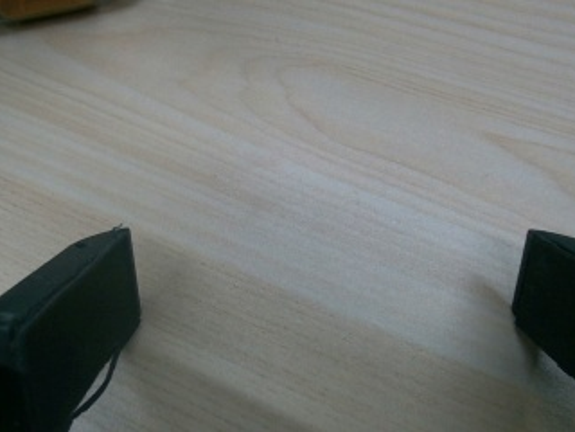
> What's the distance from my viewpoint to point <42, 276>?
approximately 2.5 in
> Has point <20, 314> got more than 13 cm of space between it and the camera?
no
